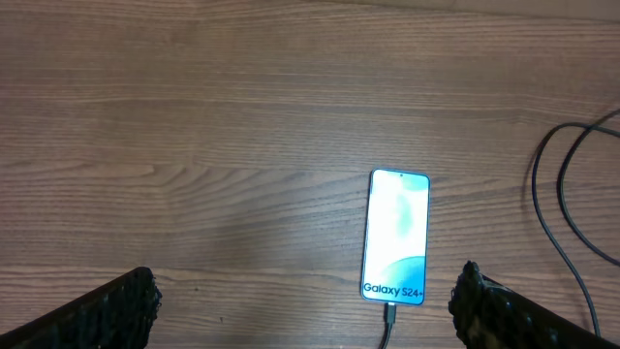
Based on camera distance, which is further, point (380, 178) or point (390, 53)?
point (390, 53)

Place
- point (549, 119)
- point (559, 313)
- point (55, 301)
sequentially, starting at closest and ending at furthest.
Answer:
1. point (55, 301)
2. point (559, 313)
3. point (549, 119)

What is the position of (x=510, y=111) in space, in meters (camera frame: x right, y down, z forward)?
(0.280, -0.090, 0.439)

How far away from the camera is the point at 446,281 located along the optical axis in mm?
383

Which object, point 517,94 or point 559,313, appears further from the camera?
point 517,94

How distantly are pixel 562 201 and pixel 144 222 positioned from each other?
533mm

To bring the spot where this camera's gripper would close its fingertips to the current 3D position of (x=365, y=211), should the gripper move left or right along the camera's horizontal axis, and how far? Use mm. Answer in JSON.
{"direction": "right", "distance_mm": 70}

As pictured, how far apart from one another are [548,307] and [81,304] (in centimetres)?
48.7

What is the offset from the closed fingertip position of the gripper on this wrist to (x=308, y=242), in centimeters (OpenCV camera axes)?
(-0.2, 4.8, 28.7)

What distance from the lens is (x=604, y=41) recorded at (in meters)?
0.47

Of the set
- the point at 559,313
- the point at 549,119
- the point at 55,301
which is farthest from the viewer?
the point at 549,119

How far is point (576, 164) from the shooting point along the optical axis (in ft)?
1.40

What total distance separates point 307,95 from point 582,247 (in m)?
0.41

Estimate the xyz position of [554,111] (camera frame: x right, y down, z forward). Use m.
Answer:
(0.347, -0.091, 0.443)

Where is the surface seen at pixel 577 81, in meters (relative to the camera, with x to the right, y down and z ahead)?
(0.391, -0.136, 0.456)

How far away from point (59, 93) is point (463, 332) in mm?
508

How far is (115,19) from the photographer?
432 millimetres

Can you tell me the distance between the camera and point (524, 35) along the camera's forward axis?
46.7 cm

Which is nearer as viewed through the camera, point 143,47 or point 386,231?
point 386,231

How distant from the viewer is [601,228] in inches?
16.17

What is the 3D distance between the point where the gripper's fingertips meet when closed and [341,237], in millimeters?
297

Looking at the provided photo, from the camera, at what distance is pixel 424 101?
434mm

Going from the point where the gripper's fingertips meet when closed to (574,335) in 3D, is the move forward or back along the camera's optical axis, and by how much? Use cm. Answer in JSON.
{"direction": "back", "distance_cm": 3.6}

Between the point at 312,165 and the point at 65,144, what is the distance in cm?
31.1

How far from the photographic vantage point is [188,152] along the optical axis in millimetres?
397

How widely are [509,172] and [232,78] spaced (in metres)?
0.39

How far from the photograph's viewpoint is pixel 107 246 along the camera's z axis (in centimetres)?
36.6
